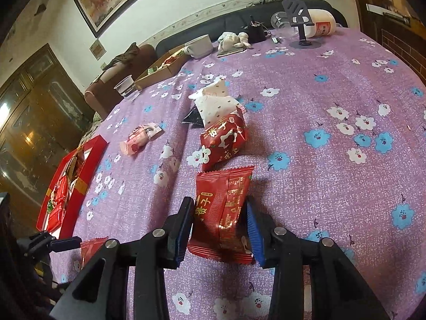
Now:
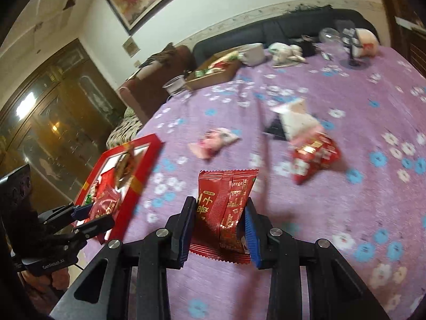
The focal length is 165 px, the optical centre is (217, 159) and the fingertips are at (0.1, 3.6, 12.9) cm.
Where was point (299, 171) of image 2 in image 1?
[204, 159]
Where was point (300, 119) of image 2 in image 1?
[216, 102]
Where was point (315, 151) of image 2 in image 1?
[220, 135]
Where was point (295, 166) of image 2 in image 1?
[202, 154]
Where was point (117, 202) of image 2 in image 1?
[64, 203]
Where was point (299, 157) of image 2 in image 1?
[204, 143]
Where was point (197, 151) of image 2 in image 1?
[125, 148]
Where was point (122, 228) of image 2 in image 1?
[70, 228]
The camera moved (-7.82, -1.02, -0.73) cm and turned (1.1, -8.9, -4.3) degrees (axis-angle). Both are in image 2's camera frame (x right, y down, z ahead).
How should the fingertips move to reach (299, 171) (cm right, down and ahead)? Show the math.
Same point in image 1: (204, 159)
Lens distortion: too large to triangulate
Depth by eye ~ 16.5 cm
Right of the camera ~ 9.1 cm
Down from the camera ~ 1.4 cm
From the fingertips = (right, down, depth) - fingertips = (9.1, 1.4, 16.5) - (0.1, 3.6, 12.9) = (9.0, -2.2, 3.6) cm
Between the fingers? no
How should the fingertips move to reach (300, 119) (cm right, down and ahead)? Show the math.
Same point in image 1: (216, 102)
Lens distortion: too large to triangulate
Depth by eye ~ 19.6 cm
Right of the camera ~ 11.2 cm
Down from the camera ~ -5.3 cm
From the fingertips = (right, down, depth) - fingertips = (11.2, -5.3, 19.6) - (0.1, 3.6, 12.9) = (11.1, -8.9, 6.7) cm
Between the fingers? no
